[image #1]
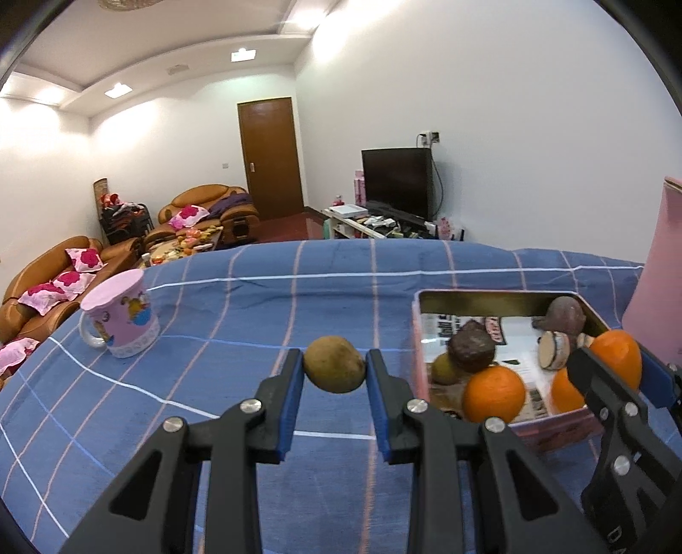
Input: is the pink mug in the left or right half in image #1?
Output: left
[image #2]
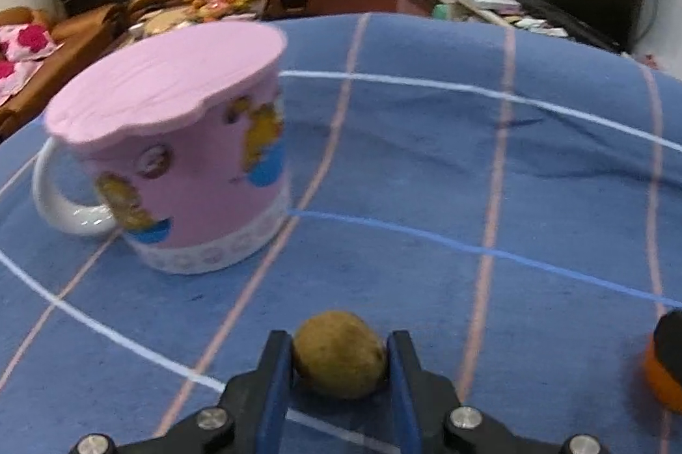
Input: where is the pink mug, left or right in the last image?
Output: left
